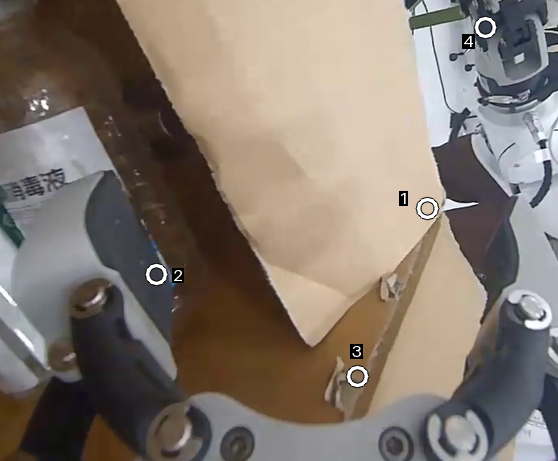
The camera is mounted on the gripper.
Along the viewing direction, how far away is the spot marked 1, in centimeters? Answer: I'd estimate 19.1 centimeters.
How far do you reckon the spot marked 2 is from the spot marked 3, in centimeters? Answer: ~9.0 centimeters
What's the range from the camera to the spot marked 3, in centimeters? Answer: I'd say 15.2 centimeters.
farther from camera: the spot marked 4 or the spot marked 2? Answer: It would be the spot marked 4.
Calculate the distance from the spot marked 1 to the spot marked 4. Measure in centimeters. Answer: Approximately 15.2 centimeters.
